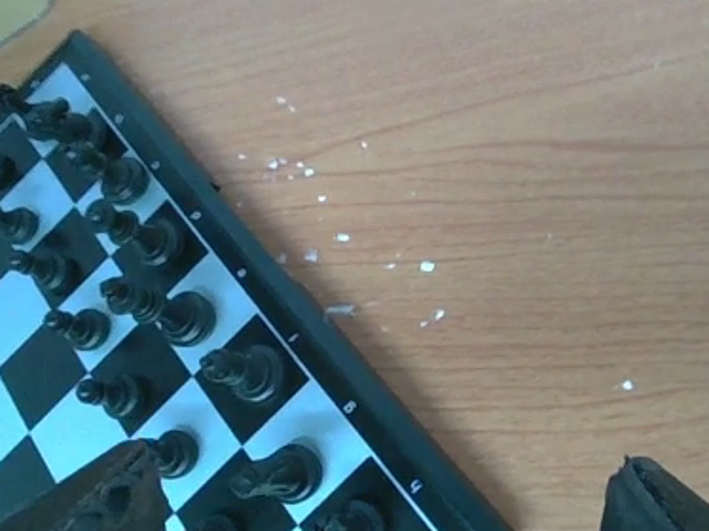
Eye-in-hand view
Input: What's the depth of the surface at (x=660, y=192) in this frame? I need it in cm. Answer in JSON.
Output: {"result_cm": 23.5}
Input: Quick one: depth of the surface at (x=607, y=323)? I need it in cm. Answer in JSON.
Output: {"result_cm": 23.1}
Input: Am I right that the surface at (x=624, y=452) is closer to the camera than the surface at (x=243, y=344), or not? Answer in JSON.
Output: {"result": true}
Input: How much distance separates the camera from the surface at (x=213, y=313)? I need it in cm. Answer in JSON.
Output: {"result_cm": 26.3}
Input: So how far away from us is the surface at (x=230, y=232) in this picture? I need it in cm. Answer in JSON.
Output: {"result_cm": 27.1}
Input: Estimate how far the surface at (x=230, y=232) lies from the surface at (x=660, y=192) in the physical scene. I need it in cm. Answer in JSON.
Output: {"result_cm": 14.8}
Input: Checking: how far is the surface at (x=264, y=429) from my camera right now? I need it in cm. Answer in JSON.
Output: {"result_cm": 24.5}
